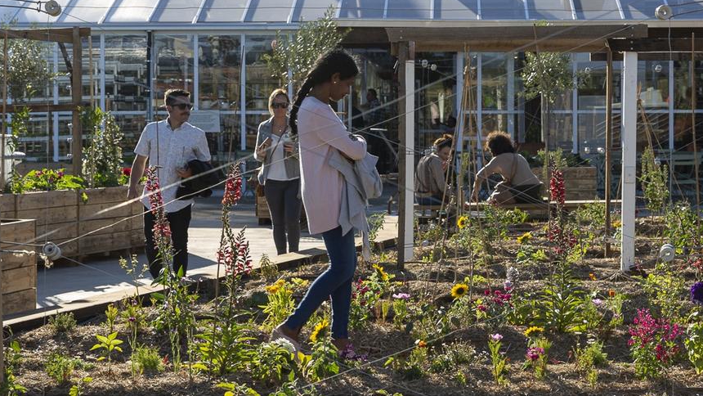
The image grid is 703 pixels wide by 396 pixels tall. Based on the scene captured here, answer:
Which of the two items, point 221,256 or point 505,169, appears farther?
point 505,169

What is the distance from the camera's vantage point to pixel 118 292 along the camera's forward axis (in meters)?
7.04

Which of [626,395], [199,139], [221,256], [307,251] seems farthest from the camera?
[307,251]

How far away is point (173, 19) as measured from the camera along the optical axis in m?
18.8

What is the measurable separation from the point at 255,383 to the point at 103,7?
15.3 meters

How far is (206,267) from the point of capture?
9.14m

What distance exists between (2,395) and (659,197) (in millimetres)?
6127

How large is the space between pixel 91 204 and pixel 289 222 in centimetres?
202

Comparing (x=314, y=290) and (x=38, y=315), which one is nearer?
(x=314, y=290)

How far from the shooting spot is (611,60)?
930cm

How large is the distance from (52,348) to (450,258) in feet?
11.8

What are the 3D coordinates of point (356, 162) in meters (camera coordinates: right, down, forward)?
(0.02, -0.17, 5.33)

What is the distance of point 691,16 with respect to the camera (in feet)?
59.6

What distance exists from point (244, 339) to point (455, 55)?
15040 mm

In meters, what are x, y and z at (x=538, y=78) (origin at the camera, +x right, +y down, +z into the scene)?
(2.55, -1.63, 15.57)

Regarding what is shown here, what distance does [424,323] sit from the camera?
19.7ft

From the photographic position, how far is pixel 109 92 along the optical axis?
19284 mm

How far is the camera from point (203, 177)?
7.39 meters

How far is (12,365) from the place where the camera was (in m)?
5.16

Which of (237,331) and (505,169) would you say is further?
(505,169)

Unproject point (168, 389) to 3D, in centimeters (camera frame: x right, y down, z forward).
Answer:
(-79, 83, 496)

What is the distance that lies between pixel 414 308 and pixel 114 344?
5.74 ft

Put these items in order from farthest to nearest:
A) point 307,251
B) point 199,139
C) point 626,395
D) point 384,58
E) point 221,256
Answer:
point 384,58, point 307,251, point 199,139, point 221,256, point 626,395
